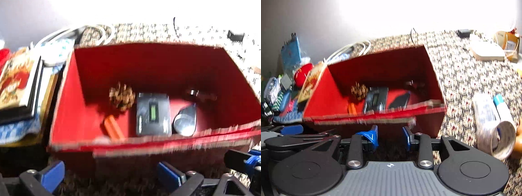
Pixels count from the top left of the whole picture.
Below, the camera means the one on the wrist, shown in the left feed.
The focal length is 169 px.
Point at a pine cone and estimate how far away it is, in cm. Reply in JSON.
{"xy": [121, 96], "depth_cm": 30.5}
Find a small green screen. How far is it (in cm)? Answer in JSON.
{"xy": [153, 114], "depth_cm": 29.6}
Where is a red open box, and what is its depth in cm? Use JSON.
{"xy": [69, 107], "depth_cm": 24.0}
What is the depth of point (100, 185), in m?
0.263
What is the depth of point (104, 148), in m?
0.162
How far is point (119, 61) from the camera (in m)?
0.285
